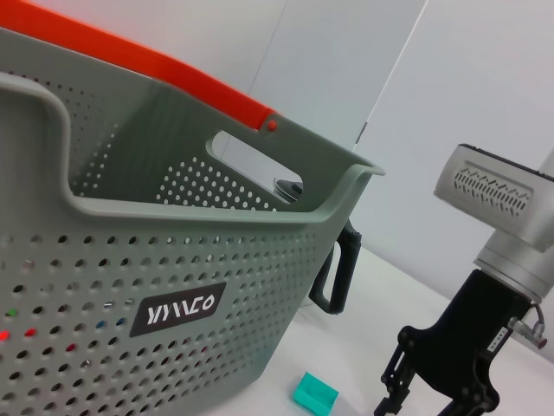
the bin wall seen at <173, 260> observed depth: 23.8 cm.
measured depth of the black handle seen at <338, 277>: 55.7 cm.
line length the black handle seen at <338, 277> to the spot at <61, 214>: 40.8 cm.
closer to camera (the spot at <61, 214> vs the spot at <51, 33>): The spot at <61, 214>.
foreground pick, the spot at <26, 159> vs the spot at <434, 102>: The spot at <26, 159>.
distance from camera to the spot at <72, 233>: 19.0 cm.
lens-to-spot at <323, 42> distance: 71.6 cm.
the spot at <79, 311> depth value: 21.3 cm.
